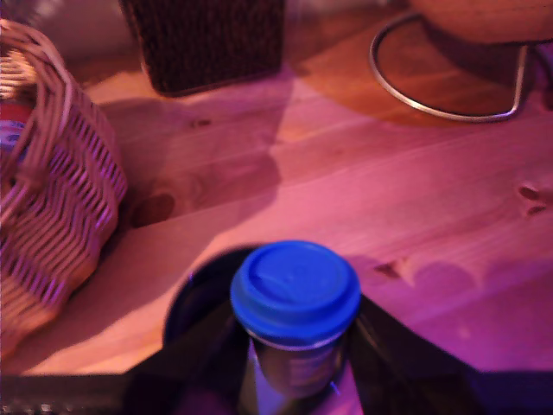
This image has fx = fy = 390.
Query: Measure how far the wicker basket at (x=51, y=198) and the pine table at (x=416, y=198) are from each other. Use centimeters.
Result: 26.7 centimeters
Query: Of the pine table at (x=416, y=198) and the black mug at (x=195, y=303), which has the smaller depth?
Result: The black mug
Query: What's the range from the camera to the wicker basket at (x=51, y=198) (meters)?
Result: 0.209 meters
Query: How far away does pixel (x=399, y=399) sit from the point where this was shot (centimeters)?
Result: 8.0 centimeters
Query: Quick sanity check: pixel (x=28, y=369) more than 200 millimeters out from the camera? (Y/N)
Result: Y
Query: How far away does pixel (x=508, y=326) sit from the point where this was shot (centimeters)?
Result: 27.2 centimeters
